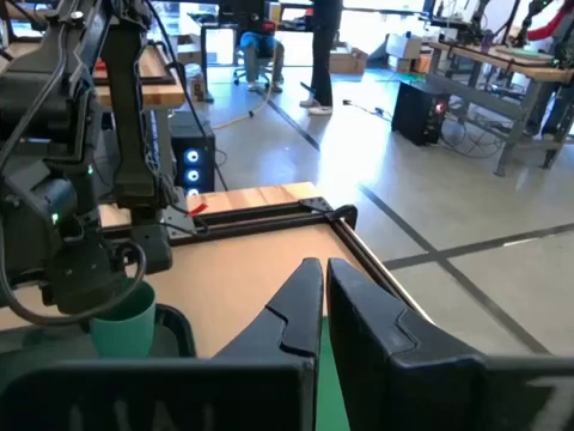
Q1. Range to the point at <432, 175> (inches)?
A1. Approx. 122.8 in.

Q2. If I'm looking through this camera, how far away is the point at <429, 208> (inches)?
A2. Approx. 105.5 in.

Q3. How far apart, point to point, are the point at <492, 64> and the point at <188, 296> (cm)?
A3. Approx. 331.8 cm.

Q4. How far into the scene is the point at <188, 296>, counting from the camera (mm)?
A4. Approx. 634 mm.

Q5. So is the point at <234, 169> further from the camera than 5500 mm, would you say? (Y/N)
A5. N.

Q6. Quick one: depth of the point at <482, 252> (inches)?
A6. Approx. 90.8 in.

